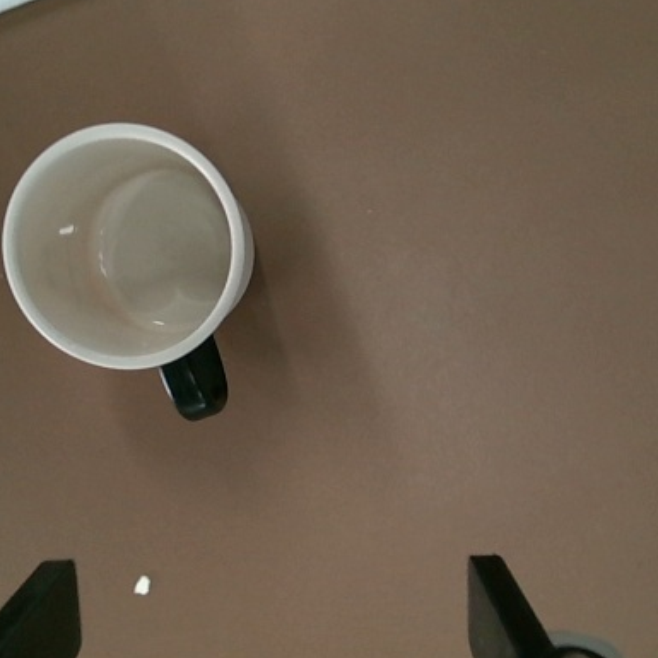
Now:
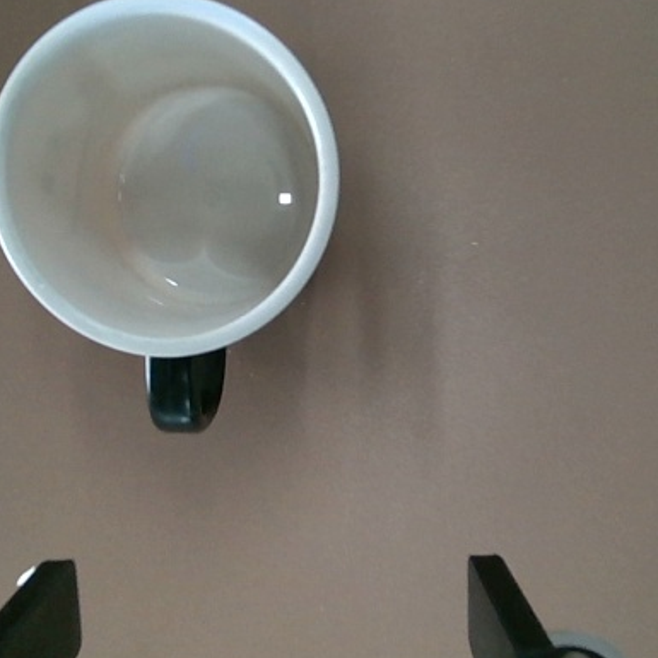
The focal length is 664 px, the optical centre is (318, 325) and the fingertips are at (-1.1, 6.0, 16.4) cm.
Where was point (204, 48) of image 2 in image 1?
[123, 153]
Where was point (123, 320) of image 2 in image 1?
[133, 350]
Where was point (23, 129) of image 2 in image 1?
[24, 249]
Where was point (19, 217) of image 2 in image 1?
[42, 307]
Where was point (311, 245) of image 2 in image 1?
[236, 253]
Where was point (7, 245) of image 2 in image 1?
[41, 327]
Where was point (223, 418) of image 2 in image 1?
[236, 403]
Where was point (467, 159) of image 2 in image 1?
[340, 154]
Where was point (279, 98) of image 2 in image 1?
[188, 164]
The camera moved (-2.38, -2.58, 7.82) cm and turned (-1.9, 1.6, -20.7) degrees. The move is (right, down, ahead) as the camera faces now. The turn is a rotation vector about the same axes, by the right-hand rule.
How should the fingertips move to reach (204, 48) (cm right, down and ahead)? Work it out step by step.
Match in image 1: (123, 153)
Lens distortion: small
Without the rotation = (123, 153) rotated by (1.9, -1.6, 20.7) degrees = (180, 66)
Shift in x = 180 - 204 = -24 px
Pixels from centre = 180 - 318 = -138 px
Depth = (focal length * move right - pixels from centre * move ahead) / shift = (664 * (-2.38) - (-138) * 7.82) / (-24) = (-1580.32 - (-1079.16)) / (-24) = -501.16 / (-24) = 20.9 cm
Right of the camera = (x - centre x) * depth / focal length = (204 - 318) * 20.9 / 664 = -3.6 cm
Down from the camera = (y - centre y) * depth / focal length = (48 - 325) * 20.9 / 664 = -8.7 cm
Offset = (right, down, depth) - fingertips = (-3.6, -8.7, 20.9) - (-1.1, 6.0, 16.4) = (-2.5, -14.7, 4.5) cm
Between the fingers? no
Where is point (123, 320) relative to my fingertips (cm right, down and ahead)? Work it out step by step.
Match in image 1: (133, 350)
Lens distortion: small
Without the rotation = (133, 350) rotated by (1.9, -1.6, 20.7) degrees = (120, 258)
Shift in y = 258 - 320 = -62 px
Pixels from centre = 258 - 325 = -67 px
Depth = (focal length * move down - pixels from centre * move ahead) / shift = (664 * (-2.58) - (-67) * 7.82) / (-62) = (-1713.12 - (-523.94)) / (-62) = -1189.18 / (-62) = 19.2 cm
Right of the camera = (x - centre x) * depth / focal length = (123 - 318) * 19.2 / 664 = -5.6 cm
Down from the camera = (y - centre y) * depth / focal length = (320 - 325) * 19.2 / 664 = -0.1 cm
Offset = (right, down, depth) - fingertips = (-5.6, -0.1, 19.2) - (-1.1, 6.0, 16.4) = (-4.5, -6.1, 2.8) cm
Between the fingers? no
